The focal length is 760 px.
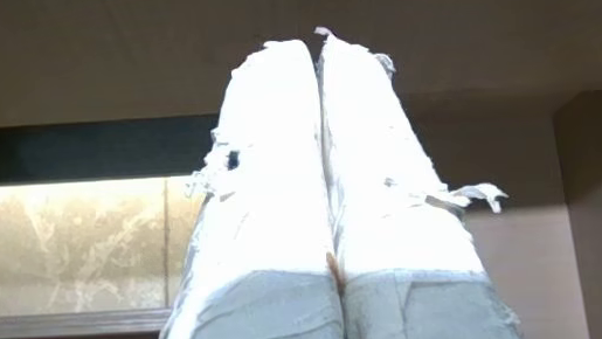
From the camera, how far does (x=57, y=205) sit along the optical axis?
802 mm

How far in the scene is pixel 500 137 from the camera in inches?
30.94

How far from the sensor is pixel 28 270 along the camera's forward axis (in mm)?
782

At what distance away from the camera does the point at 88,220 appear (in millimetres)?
798

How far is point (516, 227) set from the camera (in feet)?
2.516

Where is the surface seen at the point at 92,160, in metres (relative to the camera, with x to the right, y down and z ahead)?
(-0.230, -0.010, 0.814)

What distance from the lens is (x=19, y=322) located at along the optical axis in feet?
2.052

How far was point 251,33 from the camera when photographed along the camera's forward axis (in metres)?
0.408

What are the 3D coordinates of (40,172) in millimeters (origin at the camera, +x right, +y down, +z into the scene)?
(-287, 3, 810)

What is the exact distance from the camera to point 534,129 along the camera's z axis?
2.583 feet

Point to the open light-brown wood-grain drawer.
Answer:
[25,327]

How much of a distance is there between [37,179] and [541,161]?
53.4cm
